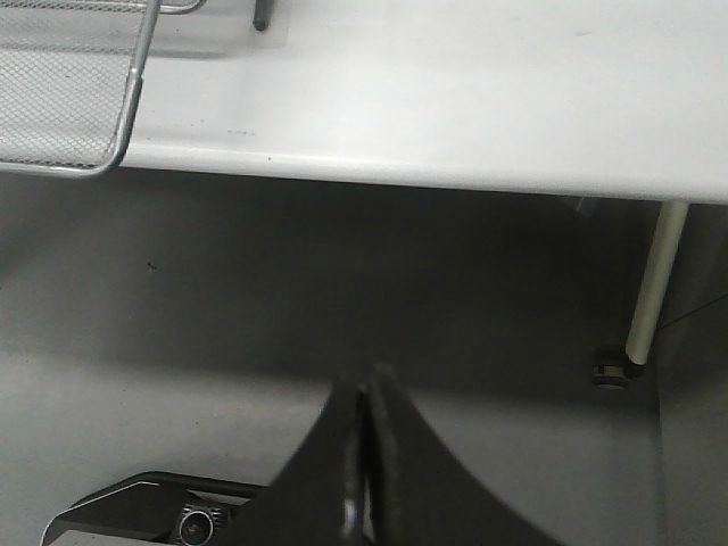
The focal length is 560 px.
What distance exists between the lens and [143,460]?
41.92 inches

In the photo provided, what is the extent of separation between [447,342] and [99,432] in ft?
2.28

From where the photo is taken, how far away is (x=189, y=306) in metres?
1.16

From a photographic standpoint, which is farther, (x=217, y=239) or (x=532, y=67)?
(x=217, y=239)

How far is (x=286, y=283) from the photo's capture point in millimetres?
1169

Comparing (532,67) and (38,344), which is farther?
(38,344)

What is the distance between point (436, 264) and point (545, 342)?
0.26m

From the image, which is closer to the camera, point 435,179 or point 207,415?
point 435,179

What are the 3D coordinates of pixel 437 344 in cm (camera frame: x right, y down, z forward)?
(15.3, 16.8, 111.6)

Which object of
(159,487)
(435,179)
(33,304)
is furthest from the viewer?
(33,304)

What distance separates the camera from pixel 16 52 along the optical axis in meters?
0.44

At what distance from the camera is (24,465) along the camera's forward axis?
1066mm

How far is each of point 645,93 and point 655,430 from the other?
2.732 feet

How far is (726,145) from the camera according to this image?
0.39 m

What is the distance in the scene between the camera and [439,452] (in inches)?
3.16

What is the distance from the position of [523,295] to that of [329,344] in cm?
40.5

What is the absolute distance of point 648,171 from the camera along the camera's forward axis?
1.265 ft

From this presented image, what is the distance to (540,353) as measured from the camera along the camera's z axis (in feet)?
3.60

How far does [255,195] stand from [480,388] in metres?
0.62

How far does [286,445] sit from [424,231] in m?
0.51

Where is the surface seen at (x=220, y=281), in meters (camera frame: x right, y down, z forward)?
(-0.294, 0.045, 1.176)

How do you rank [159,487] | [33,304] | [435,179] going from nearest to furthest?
[435,179] → [159,487] → [33,304]

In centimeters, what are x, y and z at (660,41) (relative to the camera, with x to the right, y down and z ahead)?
(22.3, -16.2, 42.0)
